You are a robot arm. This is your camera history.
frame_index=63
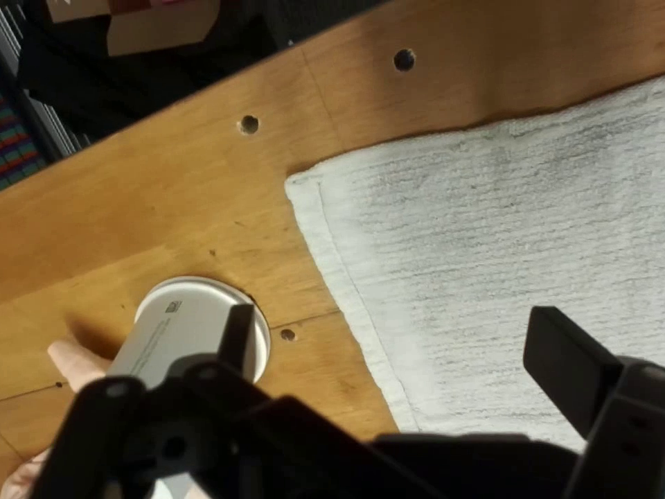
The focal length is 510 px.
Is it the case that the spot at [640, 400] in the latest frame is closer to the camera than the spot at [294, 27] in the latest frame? Yes
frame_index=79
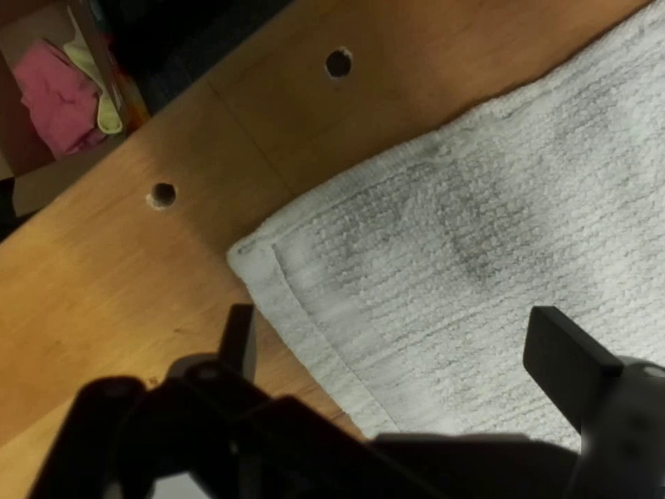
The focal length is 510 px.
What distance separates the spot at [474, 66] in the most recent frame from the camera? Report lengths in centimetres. Around 18.2 centimetres
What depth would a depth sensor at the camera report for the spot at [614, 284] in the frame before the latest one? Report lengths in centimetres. Around 26.3 centimetres
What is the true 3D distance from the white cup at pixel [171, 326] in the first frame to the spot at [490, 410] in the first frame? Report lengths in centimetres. Around 19.6 centimetres
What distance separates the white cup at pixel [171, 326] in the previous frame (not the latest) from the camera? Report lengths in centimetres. Around 27.7 centimetres
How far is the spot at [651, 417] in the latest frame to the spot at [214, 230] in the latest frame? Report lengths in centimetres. Around 15.0 centimetres
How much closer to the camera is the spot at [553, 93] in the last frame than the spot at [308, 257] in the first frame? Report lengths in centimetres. 10.5 centimetres
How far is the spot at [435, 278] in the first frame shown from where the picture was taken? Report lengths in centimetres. Around 27.8 centimetres
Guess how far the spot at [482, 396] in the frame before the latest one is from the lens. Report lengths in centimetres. Around 31.1 centimetres
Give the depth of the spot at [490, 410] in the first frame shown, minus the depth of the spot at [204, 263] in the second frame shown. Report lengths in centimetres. 11.4 centimetres
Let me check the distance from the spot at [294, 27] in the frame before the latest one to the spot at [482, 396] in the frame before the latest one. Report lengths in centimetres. Around 99.1 centimetres
